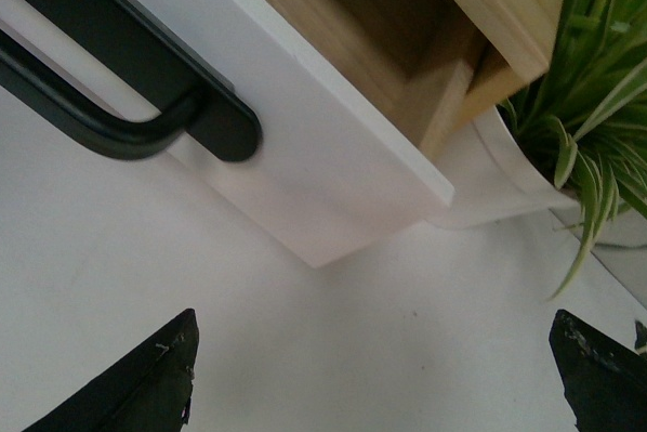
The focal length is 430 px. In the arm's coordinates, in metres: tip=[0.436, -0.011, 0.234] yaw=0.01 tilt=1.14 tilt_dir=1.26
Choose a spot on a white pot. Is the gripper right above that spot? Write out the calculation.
White pot: pixel (498, 186)
Where the gripper would land: (145, 404)
Gap right in the image ≈ 0.203 m
Gap up in the image ≈ 0.163 m
Image right, in the arm's axes = (cos(yaw), sin(yaw)) = (cos(0.01), sin(0.01)) = (1.000, 0.010)
Image up, in the arm's axes = (-sin(yaw), cos(yaw)) = (-0.010, 1.000)
Move = gap right × image right + gap up × image up = 0.203 × (1.000, 0.010) + 0.163 × (-0.010, 1.000) = (0.201, 0.165) m
New position = tip + move = (0.436, -0.011) + (0.201, 0.165) = (0.637, 0.154) m
Distance to move = √(0.201² + 0.165²) = 0.260 m
Lined up (within 0.02 m)? 0.260 ≥ 0.02, so no
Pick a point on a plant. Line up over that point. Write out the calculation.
Plant: pixel (594, 122)
Where the gripper would land: (145, 404)
Gap right in the image ≈ 0.112 m
Gap up in the image ≈ 0.103 m
Image right, in the arm's axes = (cos(yaw), sin(yaw)) = (cos(0.01), sin(0.01)) = (1.000, 0.010)
Image up, in the arm's axes = (-sin(yaw), cos(yaw)) = (-0.010, 1.000)
Move = gap right × image right + gap up × image up = 0.112 × (1.000, 0.010) + 0.103 × (-0.010, 1.000) = (0.111, 0.104) m
New position = tip + move = (0.436, -0.011) + (0.111, 0.104) = (0.547, 0.093) m
Distance to move = √(0.111² + 0.104²) = 0.152 m
Lined up before moving (within 0.02 m)? 0.152 ≥ 0.02, so no
